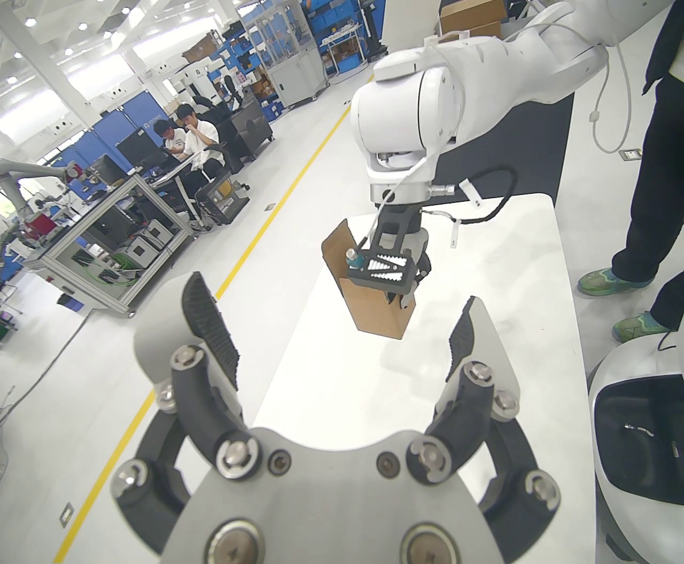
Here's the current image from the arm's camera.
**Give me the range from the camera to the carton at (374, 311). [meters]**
~0.39 metres

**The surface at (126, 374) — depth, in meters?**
~2.05 metres

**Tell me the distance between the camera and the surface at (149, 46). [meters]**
~5.38 metres

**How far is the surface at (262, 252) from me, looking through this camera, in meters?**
~2.33 metres

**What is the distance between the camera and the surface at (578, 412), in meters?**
~0.35 metres

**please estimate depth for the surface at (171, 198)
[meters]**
~3.07 metres

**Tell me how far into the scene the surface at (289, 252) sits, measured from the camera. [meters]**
~2.15 metres

